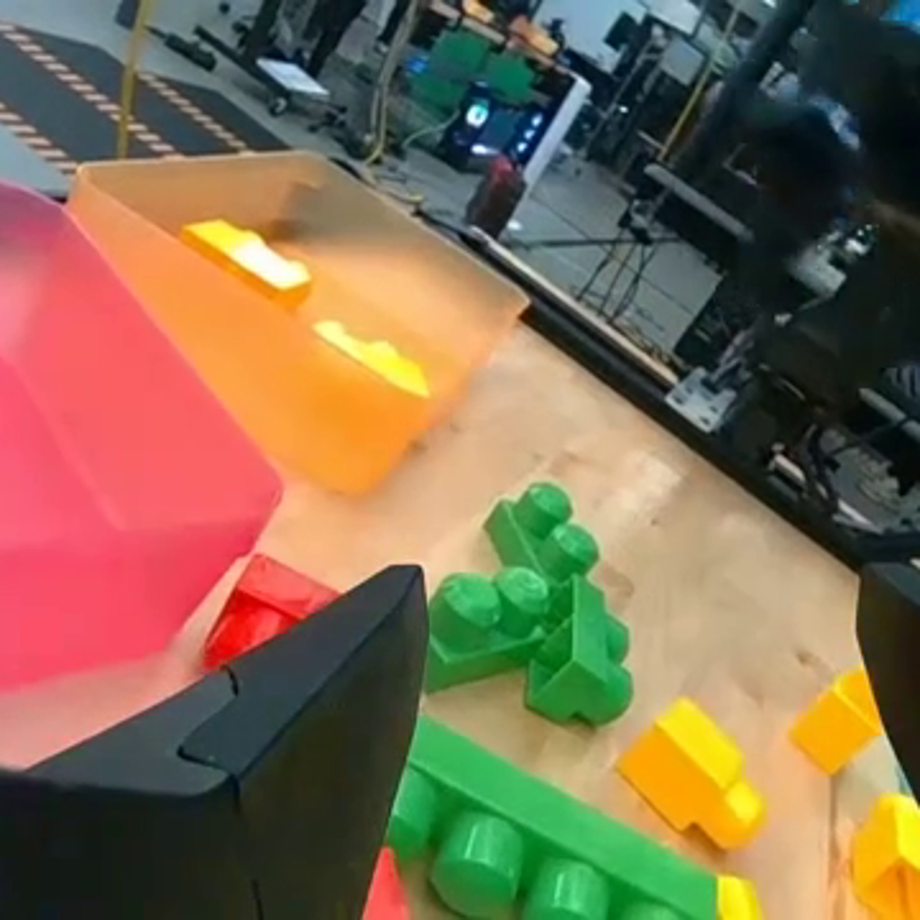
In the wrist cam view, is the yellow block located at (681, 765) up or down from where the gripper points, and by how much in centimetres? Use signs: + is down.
17.5
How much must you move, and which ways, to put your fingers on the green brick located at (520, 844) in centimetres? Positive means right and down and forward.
(-2.3, 14.4, 10.6)
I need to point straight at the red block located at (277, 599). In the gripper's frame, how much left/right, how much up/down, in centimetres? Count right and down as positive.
(-10.4, 7.9)
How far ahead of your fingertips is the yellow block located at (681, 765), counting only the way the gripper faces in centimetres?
18.1
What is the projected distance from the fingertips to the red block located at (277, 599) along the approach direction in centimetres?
14.5
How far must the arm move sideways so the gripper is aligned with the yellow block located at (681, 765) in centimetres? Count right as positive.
3.9
